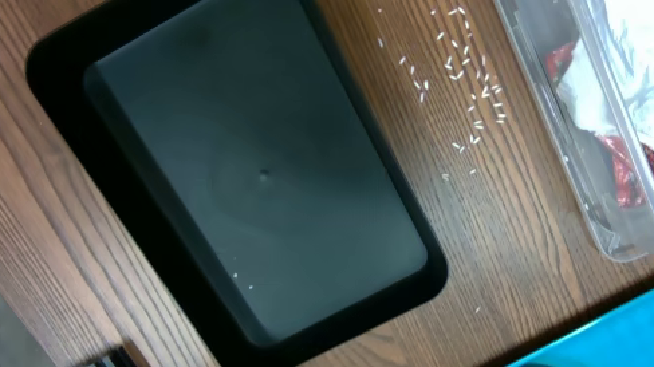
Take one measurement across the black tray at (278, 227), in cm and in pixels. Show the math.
Real span: about 18.9 cm
Opposite edges: (125, 224), (362, 102)
Span in pixels = sqrt((362 - 125)^2 + (224 - 102)^2) = 267 px
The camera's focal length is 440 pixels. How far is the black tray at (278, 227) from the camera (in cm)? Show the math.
Depth = focal length * real span / span in pixels = 440 * 18.9 / 267 = 31.1 cm
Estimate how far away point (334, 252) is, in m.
0.35
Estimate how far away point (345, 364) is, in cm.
37.1
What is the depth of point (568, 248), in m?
0.36
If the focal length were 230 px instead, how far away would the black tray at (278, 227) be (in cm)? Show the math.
Depth = focal length * real span / span in pixels = 230 * 18.9 / 267 = 16.3 cm
